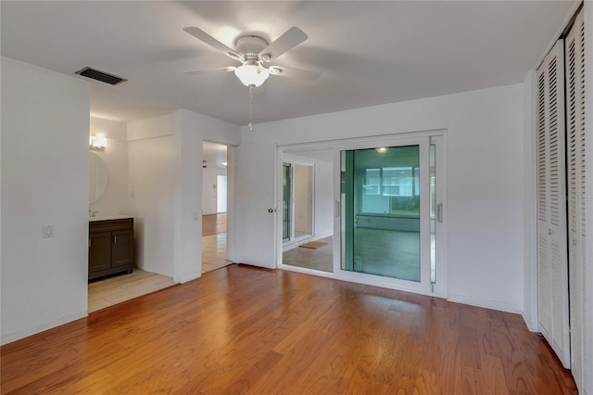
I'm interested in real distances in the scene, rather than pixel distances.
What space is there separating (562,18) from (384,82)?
51.8 inches

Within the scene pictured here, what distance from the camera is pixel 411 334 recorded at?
2.44m

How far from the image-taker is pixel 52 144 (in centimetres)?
254

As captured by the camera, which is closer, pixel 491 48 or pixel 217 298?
pixel 491 48

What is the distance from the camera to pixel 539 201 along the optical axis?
2406 mm

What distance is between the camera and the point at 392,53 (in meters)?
2.20

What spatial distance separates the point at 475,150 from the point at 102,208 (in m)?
5.13

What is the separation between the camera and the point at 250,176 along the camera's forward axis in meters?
4.57

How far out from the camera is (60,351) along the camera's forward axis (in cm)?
216

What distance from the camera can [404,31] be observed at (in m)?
1.89

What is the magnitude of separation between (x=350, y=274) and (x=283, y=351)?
1.89 m

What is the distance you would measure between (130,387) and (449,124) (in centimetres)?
375

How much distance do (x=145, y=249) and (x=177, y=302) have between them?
61.0 inches

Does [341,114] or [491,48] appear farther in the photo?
[341,114]

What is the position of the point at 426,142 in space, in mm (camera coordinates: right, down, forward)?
(1567, -664, 3299)

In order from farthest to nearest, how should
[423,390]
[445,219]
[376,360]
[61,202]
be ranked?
[445,219]
[61,202]
[376,360]
[423,390]

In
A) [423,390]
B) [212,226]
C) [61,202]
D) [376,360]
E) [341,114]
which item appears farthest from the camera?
[212,226]

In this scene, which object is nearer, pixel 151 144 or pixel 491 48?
pixel 491 48

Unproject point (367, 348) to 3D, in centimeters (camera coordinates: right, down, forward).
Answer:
(58, 122, 223)

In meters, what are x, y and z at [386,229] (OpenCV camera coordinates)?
(1.20, 0.43, 3.65)

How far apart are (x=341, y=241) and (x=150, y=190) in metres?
2.95

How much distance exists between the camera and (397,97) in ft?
10.6

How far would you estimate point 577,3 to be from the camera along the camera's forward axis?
1.58m
